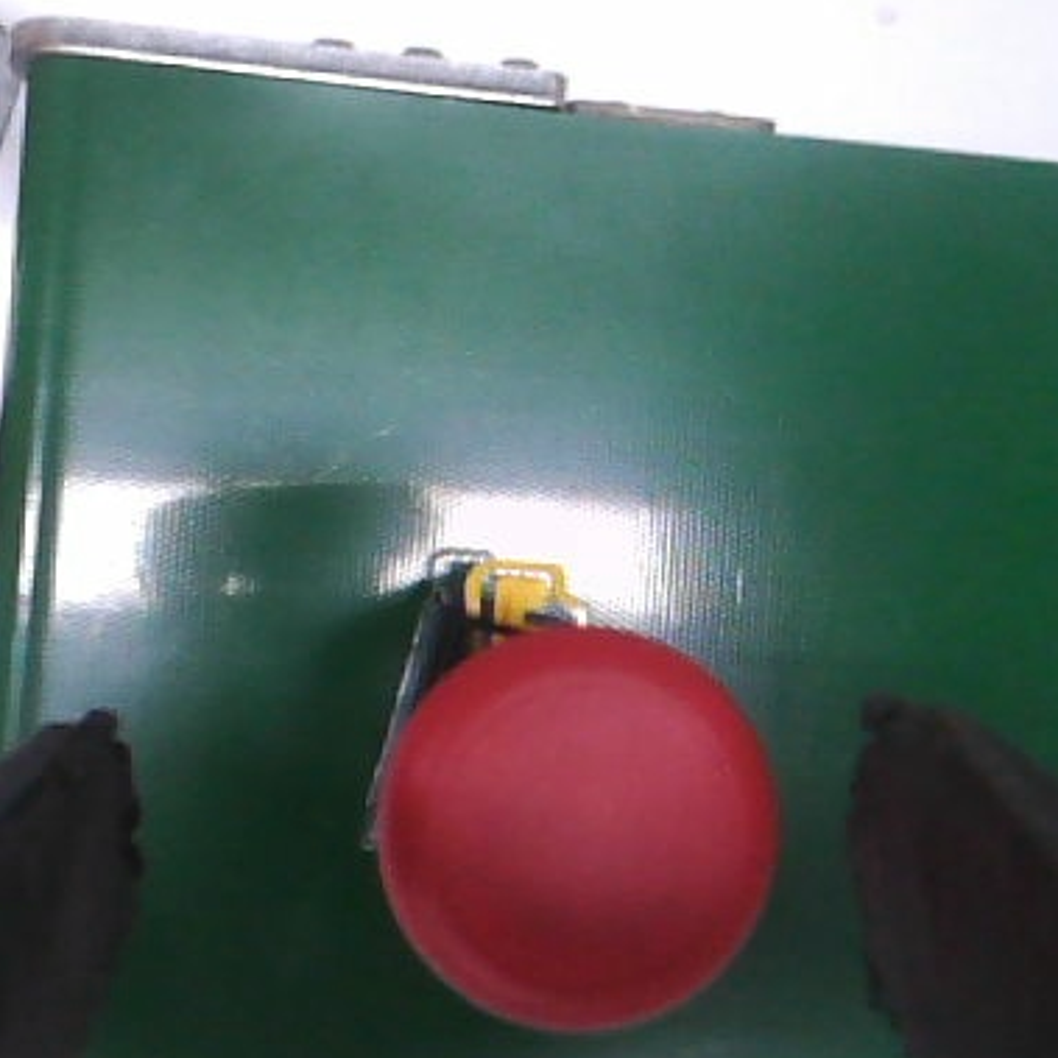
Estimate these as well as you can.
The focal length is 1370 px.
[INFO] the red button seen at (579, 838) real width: 4 cm
